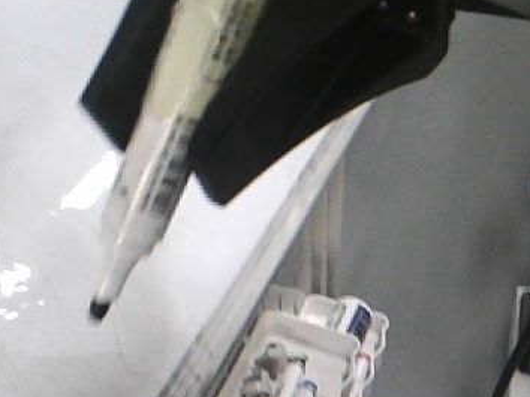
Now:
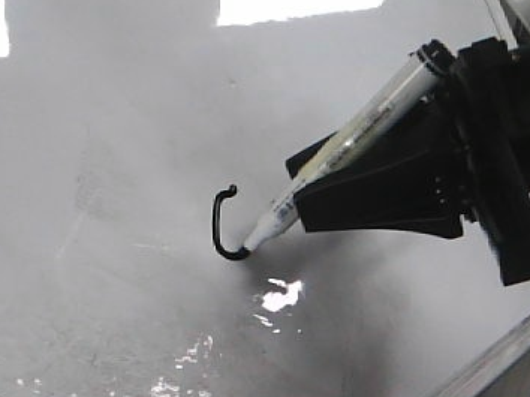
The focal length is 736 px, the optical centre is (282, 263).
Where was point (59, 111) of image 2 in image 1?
out of view
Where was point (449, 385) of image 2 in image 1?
[240, 282]
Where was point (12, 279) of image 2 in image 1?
out of view
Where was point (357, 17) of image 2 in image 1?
out of view
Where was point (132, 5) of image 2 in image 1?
out of view
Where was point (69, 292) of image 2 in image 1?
out of view
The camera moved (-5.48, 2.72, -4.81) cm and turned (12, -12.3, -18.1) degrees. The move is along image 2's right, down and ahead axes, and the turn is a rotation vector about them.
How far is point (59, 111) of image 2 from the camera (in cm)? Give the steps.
In image 1: out of view, so can't triangulate
Depth ≈ 31.7 cm
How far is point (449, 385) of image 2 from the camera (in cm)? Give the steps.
In image 1: (240, 282)
Lens distortion: small
With the camera's turn undone = (240, 282) rotated by (-12, 12.3, 18.1) degrees = (369, 449)
Shift in x = 369 − 449 = -80 px
Pixels from centre = 369 − 282 = 87 px
Depth = (focal length × move right − pixels from centre × move ahead) ÷ shift = (736 × (-5.48) − 87 × (-4.81)) ÷ (-80) = (-4033.28 − (-418.47)) ÷ (-80) = -3614.81 ÷ (-80) = 45.2 cm
